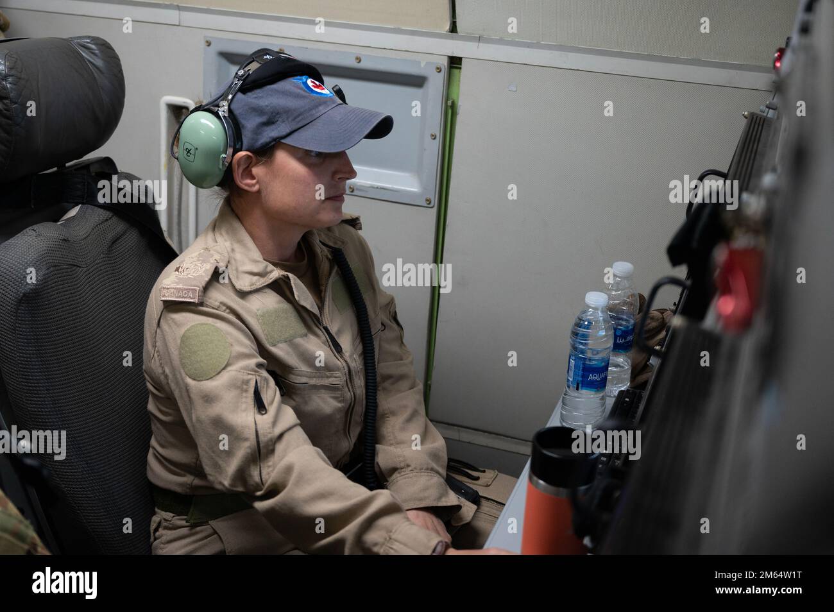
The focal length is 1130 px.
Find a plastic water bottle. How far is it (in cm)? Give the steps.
Position in the image: (622, 326)
Opposite edges: (614, 396), (624, 261)
Size in pixels = sqrt((624 - 614)**2 + (396 - 261)**2) = 135 px
Real size ~ 21.0 cm
Depth = focal length * real size / size in pixels = 1130 * 21.0 / 135 = 175.8 cm
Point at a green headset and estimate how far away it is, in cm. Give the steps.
Position in the image: (222, 124)
Opposite edges: (180, 169), (290, 55)
Size in pixels = sqrt((290 - 180)**2 + (169 - 55)**2) = 158 px
Real size ~ 21.0 cm
Depth = focal length * real size / size in pixels = 1130 * 21.0 / 158 = 150.2 cm
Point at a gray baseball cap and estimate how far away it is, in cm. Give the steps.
Position in the image: (303, 117)
Opposite edges: (215, 99), (392, 127)
Size in pixels = sqrt((392 - 215)**2 + (127 - 99)**2) = 179 px
Real size ~ 24.3 cm
Depth = focal length * real size / size in pixels = 1130 * 24.3 / 179 = 153.4 cm
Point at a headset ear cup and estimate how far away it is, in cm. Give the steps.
Position in the image: (203, 149)
Opposite edges: (202, 188), (203, 110)
Size in pixels = sqrt((203 - 202)**2 + (188 - 110)**2) = 78 px
Real size ~ 10.2 cm
Depth = focal length * real size / size in pixels = 1130 * 10.2 / 78 = 147.8 cm
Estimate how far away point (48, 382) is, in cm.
142.3
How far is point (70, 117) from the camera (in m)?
1.54
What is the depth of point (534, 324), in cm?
213.4
